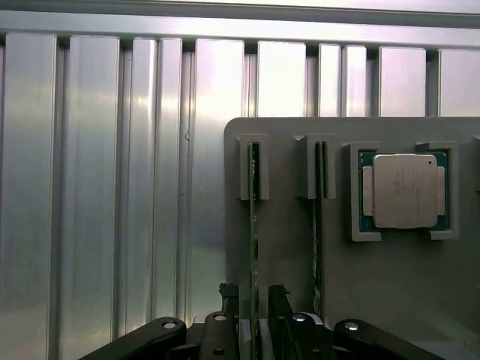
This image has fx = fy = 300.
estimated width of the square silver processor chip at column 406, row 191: 38 mm
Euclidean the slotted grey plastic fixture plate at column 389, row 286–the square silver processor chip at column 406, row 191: 61 mm
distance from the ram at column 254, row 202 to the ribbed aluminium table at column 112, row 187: 91 mm
